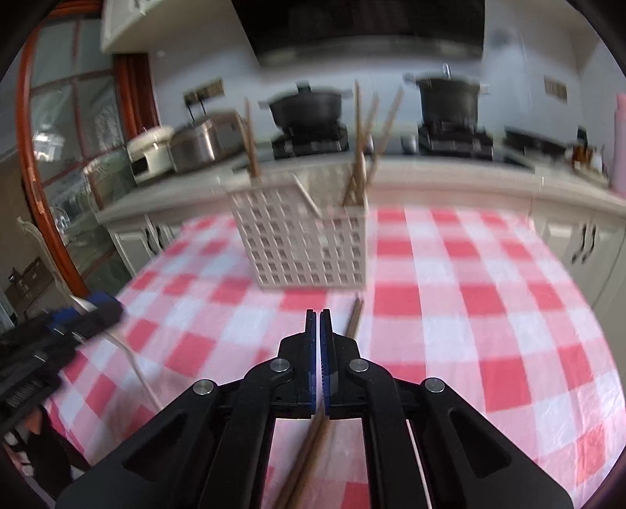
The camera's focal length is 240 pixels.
Can you tell if the point at column 126, row 194 is more than 200 centimetres away from the camera? (Y/N)
N.
Can you tell if the point at column 259, row 274 is more than 70 centimetres away from the camera? (Y/N)
N.
Can you tell if the point at column 396, row 240 is more than 20 centimetres away from the camera? (Y/N)
Y.
